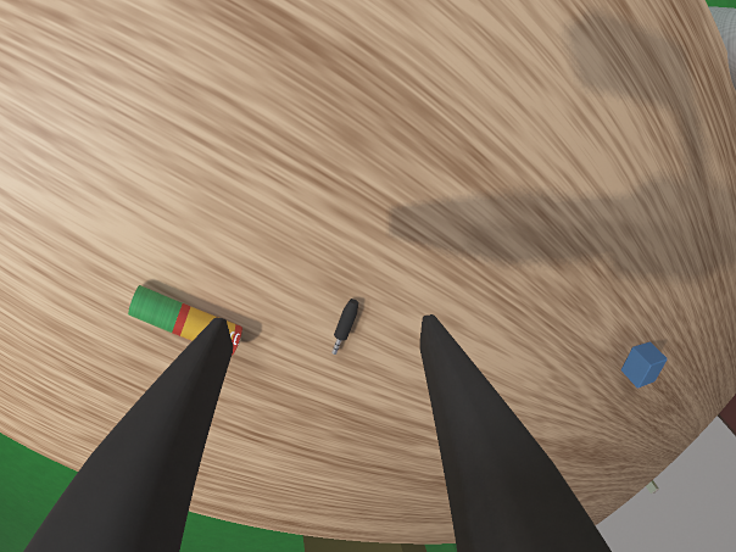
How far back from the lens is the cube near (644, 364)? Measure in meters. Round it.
0.31 m
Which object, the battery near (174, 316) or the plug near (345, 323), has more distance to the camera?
The plug
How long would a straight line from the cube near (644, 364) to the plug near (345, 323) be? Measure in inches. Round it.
12 in
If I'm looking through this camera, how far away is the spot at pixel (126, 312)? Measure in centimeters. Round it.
20 cm
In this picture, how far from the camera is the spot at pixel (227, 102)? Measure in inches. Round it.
6 in
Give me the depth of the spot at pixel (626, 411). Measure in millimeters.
400 mm
